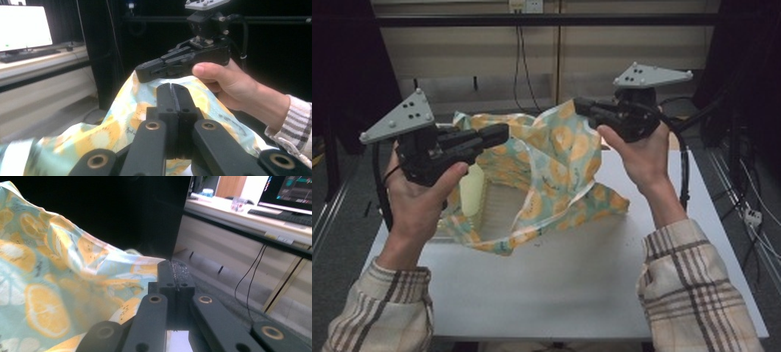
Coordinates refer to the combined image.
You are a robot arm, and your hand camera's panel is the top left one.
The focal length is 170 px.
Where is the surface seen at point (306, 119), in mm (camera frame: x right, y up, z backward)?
(219, -46, -255)

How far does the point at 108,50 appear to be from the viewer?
5.166ft

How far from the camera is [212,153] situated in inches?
2.39

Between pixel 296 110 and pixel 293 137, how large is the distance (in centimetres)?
4.1

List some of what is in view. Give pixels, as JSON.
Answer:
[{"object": "cloth", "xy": [104, 135]}]

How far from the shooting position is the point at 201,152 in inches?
2.72

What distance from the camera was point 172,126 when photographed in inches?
3.38

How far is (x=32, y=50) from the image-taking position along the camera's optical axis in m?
1.60

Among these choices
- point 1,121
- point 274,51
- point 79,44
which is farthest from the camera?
point 79,44

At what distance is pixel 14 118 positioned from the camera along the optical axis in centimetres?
130.1

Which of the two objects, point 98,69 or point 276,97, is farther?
point 98,69

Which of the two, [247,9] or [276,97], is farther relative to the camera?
[247,9]

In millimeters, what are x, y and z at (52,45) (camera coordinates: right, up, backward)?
(-1057, 439, -1754)

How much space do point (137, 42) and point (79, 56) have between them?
0.64m

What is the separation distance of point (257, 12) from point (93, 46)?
1203 millimetres

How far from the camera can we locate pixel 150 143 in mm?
66

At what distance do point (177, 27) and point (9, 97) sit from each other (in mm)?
1329

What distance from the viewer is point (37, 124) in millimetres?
1742
